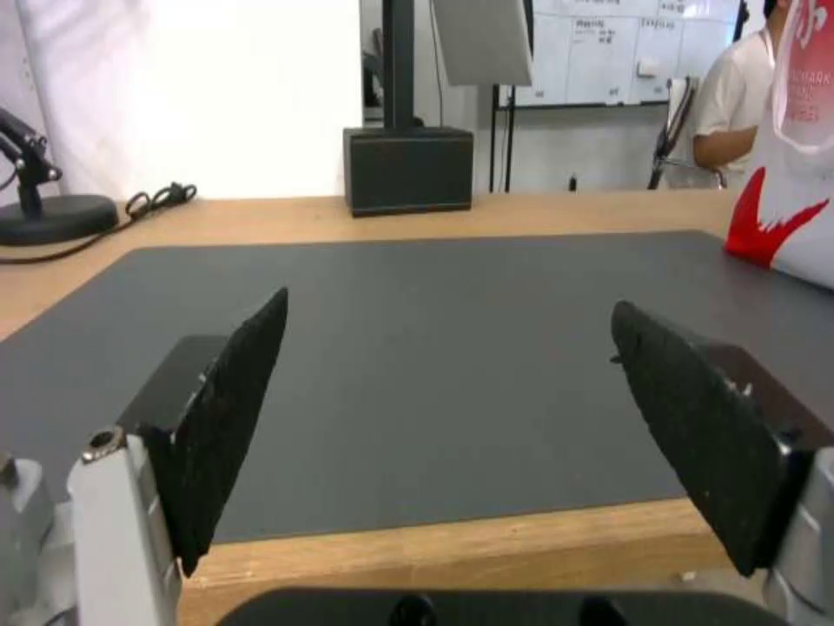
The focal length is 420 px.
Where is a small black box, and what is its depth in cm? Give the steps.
Pixel: (415, 170)
Edge pixels: (345, 172), (472, 171)
Apparent size = √((472 − 345)² + (172 − 171)²) = 127 px
True size ≈ 20.5 cm
Depth = focal length × true size / apparent size = 420 × 20.5 / 127 = 67.8 cm
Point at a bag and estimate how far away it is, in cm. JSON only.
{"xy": [783, 218], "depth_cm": 45.4}
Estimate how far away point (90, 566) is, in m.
0.06
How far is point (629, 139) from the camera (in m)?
3.16
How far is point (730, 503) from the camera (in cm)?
8.6
